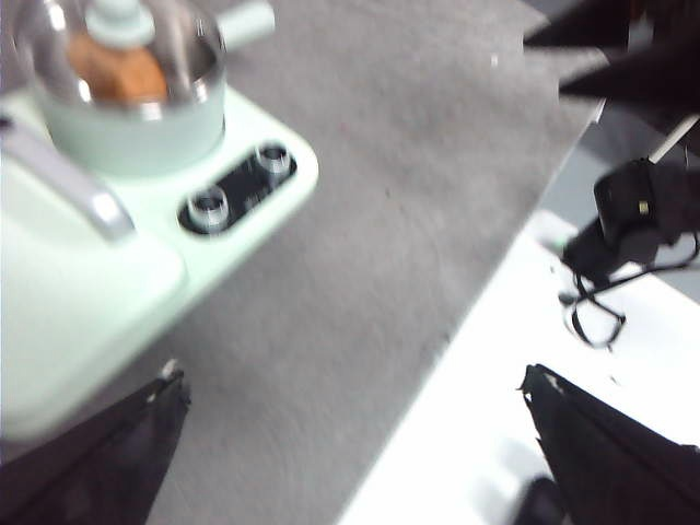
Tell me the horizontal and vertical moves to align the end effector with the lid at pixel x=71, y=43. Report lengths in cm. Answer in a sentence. Depth aside, aligning with the lid at pixel x=71, y=43 needs a move of 22.7 centimetres to the left and 9.6 centimetres up.
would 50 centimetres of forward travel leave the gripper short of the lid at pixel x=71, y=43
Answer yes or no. No.
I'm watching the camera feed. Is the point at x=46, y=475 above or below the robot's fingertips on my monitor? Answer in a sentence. In the photo, the point at x=46, y=475 is below the robot's fingertips.
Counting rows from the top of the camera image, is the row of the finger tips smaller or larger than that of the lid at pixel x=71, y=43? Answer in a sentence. The row number is larger for the finger tips.
